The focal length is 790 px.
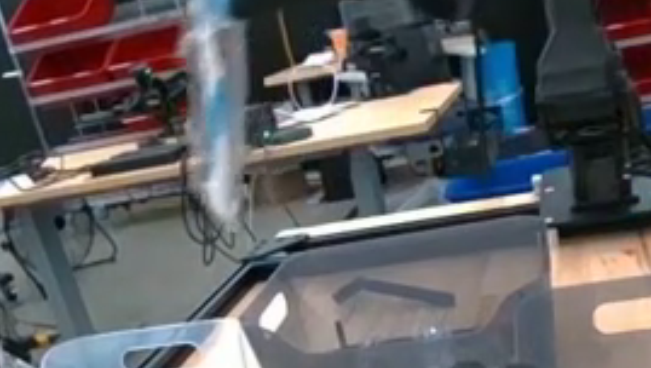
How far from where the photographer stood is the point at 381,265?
0.654m

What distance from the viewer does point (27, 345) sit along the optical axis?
127.34 inches

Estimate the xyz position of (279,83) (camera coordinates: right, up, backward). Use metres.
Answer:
(-0.233, 0.538, -4.445)

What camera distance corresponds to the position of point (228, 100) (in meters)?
0.378

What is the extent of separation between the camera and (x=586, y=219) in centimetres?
71.2

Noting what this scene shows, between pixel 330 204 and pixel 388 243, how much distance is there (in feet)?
10.068

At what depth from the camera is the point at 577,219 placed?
71.5cm

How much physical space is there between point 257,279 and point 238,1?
50.3 cm

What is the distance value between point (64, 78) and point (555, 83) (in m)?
4.802

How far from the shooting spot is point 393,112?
90.12 inches

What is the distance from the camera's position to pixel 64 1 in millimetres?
5217

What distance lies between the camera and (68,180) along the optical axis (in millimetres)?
2385

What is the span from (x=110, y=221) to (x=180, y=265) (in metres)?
1.131

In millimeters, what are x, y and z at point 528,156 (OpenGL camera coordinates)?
(681, 92, -2576)

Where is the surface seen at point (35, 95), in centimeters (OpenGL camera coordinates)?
(-176.6, 52.5, -517.5)

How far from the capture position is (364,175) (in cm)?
235.3
